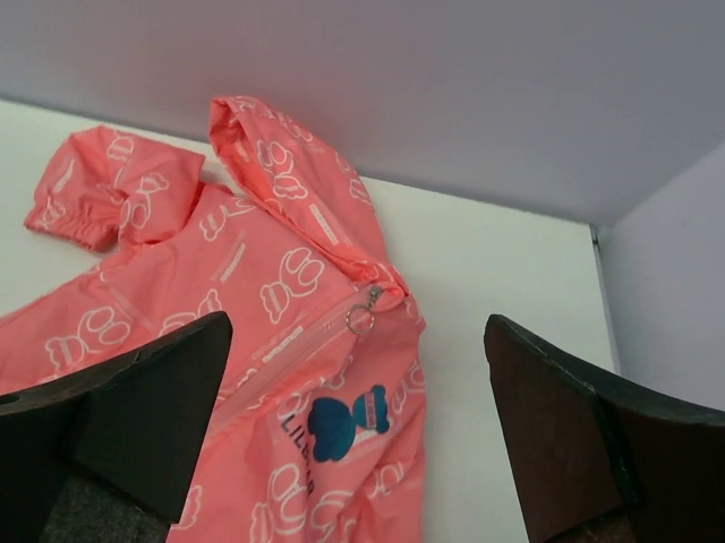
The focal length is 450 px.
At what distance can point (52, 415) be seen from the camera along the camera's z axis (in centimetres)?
6.9

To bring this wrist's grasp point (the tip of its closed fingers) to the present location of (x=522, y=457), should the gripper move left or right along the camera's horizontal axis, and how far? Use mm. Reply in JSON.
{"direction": "right", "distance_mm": 44}

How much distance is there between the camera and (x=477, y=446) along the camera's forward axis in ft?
1.452

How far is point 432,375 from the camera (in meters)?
0.465

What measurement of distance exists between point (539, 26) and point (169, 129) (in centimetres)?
40.7

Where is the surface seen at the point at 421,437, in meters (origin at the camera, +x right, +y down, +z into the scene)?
(0.043, 0.145, 0.383)

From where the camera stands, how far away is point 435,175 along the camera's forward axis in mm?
550

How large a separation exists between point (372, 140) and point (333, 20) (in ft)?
0.486

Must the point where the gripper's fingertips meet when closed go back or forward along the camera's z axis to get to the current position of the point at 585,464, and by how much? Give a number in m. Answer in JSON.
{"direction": "back", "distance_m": 0.069}

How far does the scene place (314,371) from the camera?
313 millimetres

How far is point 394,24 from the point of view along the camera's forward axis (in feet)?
1.227

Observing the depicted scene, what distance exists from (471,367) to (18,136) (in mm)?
554

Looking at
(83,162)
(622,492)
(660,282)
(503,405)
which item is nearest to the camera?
(622,492)

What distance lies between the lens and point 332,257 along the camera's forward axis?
13.97 inches

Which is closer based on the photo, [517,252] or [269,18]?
[269,18]

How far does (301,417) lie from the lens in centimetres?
30.1

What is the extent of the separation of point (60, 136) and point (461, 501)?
1.880 ft

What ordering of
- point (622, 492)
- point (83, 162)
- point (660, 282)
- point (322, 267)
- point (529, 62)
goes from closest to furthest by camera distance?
point (622, 492) < point (322, 267) < point (529, 62) < point (83, 162) < point (660, 282)

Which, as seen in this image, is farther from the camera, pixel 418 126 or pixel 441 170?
pixel 441 170

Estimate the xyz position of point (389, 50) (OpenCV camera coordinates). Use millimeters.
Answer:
(16, -196, 396)

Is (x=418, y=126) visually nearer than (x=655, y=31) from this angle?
No

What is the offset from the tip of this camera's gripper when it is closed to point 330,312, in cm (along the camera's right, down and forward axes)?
(-2.4, 1.3, 17.0)

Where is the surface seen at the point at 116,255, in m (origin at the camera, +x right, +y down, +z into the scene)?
(-0.229, -0.012, 0.396)

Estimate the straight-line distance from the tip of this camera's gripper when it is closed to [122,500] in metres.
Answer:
0.081

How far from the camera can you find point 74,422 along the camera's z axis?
0.240 ft

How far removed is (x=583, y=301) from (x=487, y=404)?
19.1 centimetres

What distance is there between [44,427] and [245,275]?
31.1cm
